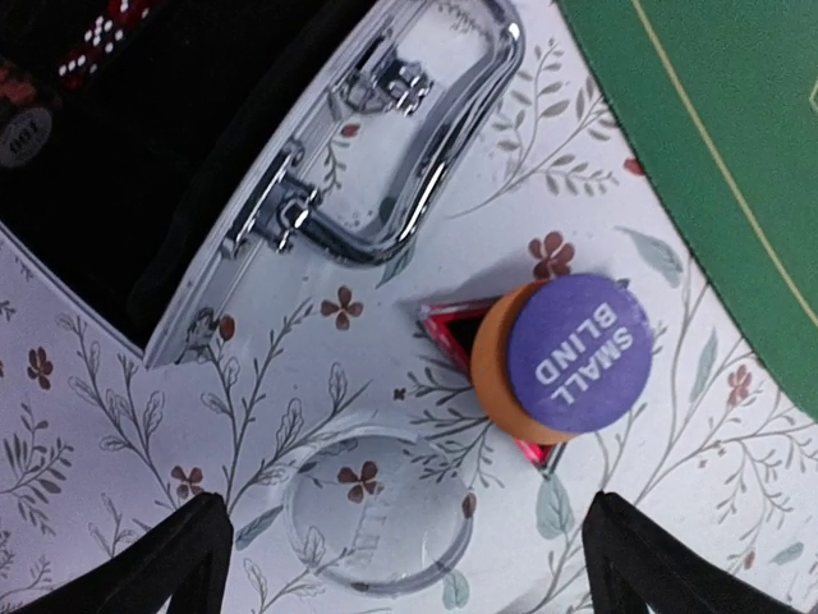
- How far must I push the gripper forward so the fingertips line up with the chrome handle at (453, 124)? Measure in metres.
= 0.072
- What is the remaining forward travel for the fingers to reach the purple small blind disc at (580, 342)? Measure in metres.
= 0.037
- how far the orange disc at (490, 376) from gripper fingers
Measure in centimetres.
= 4.6
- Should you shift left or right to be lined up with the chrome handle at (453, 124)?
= right
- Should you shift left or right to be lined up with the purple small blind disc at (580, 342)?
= right
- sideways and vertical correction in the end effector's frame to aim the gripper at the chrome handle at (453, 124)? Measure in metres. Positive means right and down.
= [0.014, -0.082]
